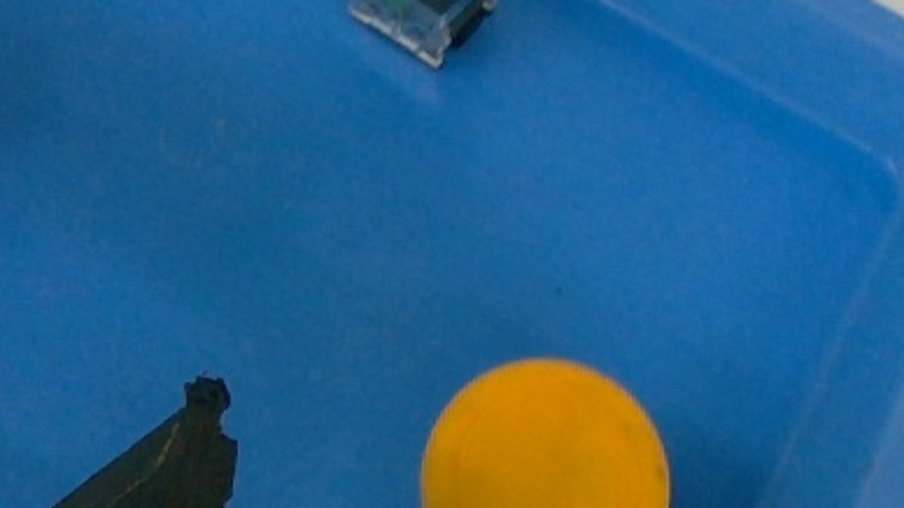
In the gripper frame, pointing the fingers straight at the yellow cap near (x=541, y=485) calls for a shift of 0.3 inches left and 1.3 inches down.
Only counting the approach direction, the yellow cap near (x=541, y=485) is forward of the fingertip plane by 0.9 inches.
